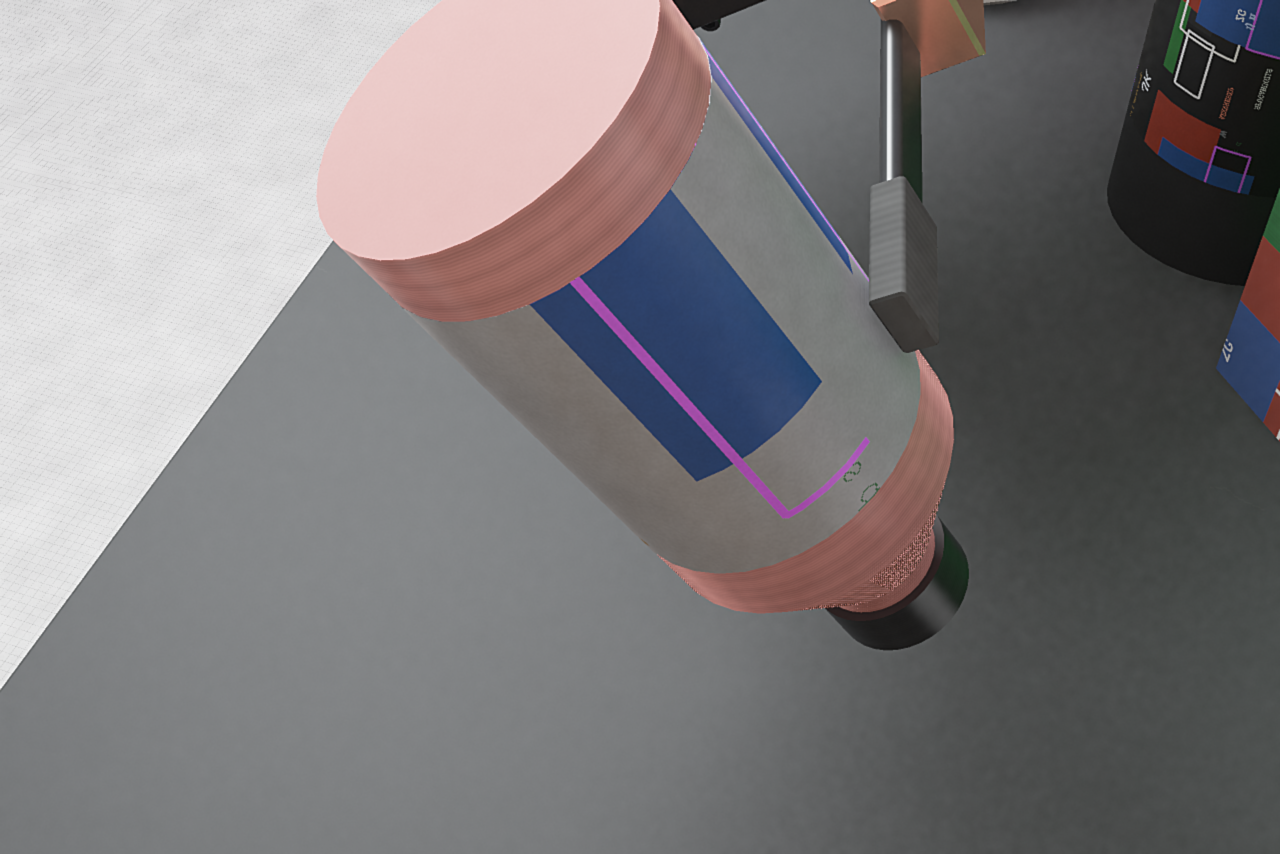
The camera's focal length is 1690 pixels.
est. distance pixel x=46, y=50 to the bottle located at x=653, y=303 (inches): 76.1
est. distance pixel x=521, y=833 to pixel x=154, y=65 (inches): 67.0
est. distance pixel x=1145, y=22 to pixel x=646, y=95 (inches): 21.2
